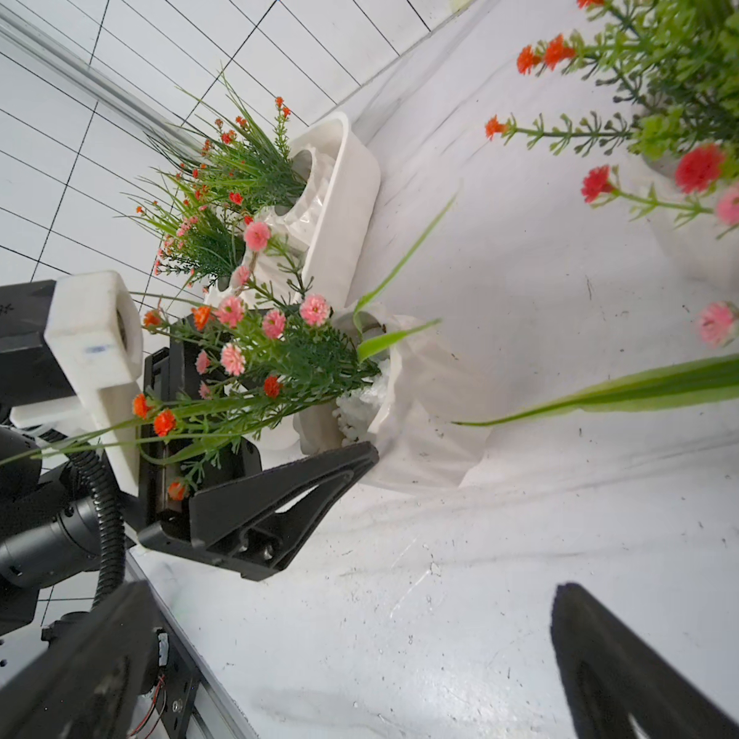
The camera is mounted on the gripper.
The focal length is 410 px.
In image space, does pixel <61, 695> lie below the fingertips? yes
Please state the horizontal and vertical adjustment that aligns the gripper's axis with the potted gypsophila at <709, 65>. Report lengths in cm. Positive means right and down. 10.2, -10.8
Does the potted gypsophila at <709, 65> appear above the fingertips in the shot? yes
